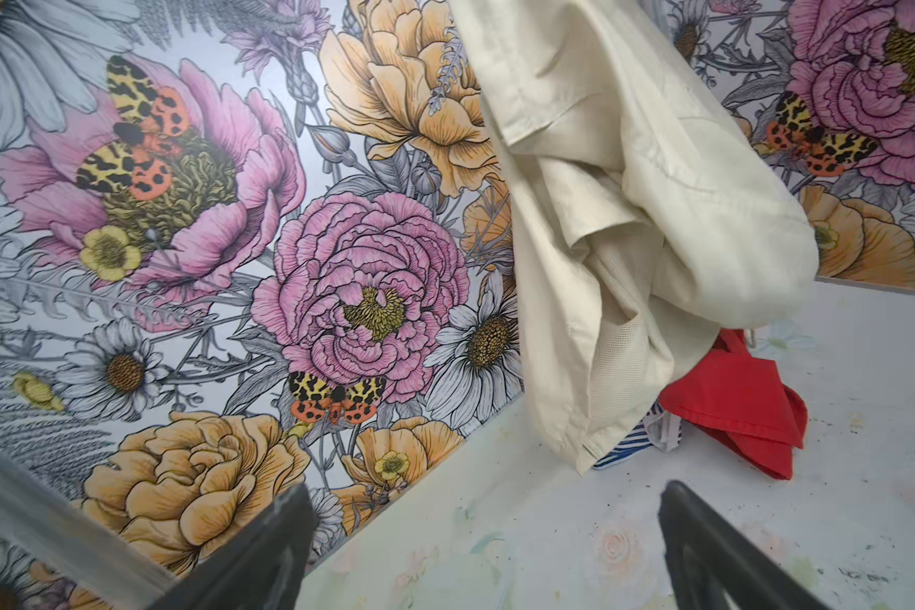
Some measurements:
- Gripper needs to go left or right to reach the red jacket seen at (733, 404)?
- Right for the red jacket seen at (733, 404).
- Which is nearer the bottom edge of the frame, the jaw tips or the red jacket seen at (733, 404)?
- The jaw tips are nearer the bottom of the frame than the red jacket seen at (733, 404).
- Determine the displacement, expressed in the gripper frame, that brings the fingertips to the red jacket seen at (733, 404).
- Move 291 millimetres right, 196 millimetres down and 255 millimetres forward.
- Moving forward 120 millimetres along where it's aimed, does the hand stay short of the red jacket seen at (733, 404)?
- yep
